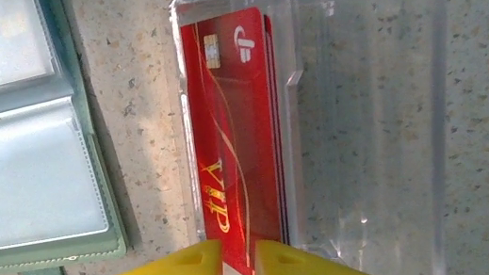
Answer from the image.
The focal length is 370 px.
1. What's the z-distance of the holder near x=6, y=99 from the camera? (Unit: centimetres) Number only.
15.7
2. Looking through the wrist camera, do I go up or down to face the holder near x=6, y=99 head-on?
up
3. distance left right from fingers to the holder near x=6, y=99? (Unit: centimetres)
left 9.9
